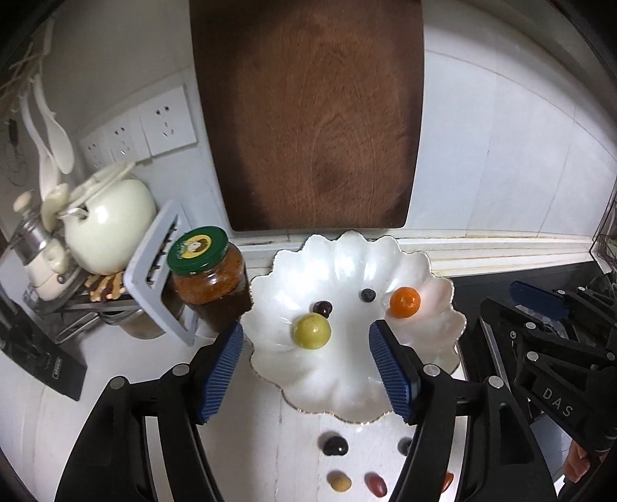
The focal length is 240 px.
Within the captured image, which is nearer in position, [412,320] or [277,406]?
[277,406]

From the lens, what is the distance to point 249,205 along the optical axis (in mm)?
321

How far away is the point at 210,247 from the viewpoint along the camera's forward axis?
25.8cm

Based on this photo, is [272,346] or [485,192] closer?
[272,346]

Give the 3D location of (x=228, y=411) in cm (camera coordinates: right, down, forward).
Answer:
(-10.0, 19.3, 25.2)

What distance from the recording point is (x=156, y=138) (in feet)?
0.858

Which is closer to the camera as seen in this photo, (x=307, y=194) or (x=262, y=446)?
(x=262, y=446)

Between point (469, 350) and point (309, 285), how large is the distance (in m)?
0.271

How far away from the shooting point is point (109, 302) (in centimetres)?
23.3

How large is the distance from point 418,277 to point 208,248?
295 millimetres

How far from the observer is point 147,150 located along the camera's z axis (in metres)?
0.271

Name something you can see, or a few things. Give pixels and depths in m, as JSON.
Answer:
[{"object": "blueberry", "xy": [368, 295], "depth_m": 0.343}, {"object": "dark grape", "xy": [334, 444], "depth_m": 0.200}, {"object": "yellow-green fruit", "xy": [312, 331], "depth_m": 0.281}, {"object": "green-lidded jar", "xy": [208, 267], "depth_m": 0.246}, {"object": "cream teapot", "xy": [108, 228], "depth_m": 0.217}, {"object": "white scalloped plate", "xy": [348, 379], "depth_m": 0.267}]

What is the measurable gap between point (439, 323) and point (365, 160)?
0.771 feet

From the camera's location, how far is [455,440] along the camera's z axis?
0.615 feet

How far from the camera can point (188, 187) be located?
329mm

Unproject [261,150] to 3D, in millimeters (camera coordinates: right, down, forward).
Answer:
(-54, -137, 266)

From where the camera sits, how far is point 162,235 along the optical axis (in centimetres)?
27.7

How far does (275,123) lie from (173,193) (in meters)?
0.211
